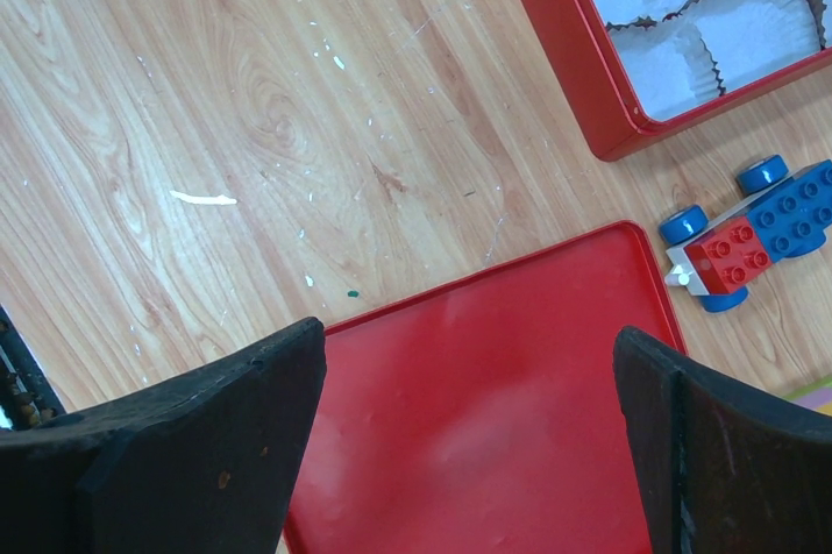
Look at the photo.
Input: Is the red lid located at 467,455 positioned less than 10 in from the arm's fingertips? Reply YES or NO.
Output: YES
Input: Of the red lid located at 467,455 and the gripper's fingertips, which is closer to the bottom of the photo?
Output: the red lid located at 467,455
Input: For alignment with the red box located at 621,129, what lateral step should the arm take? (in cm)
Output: right 7.7 cm
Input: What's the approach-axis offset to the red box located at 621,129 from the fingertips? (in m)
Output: approximately 0.147 m
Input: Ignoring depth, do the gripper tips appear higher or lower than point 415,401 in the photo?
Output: higher
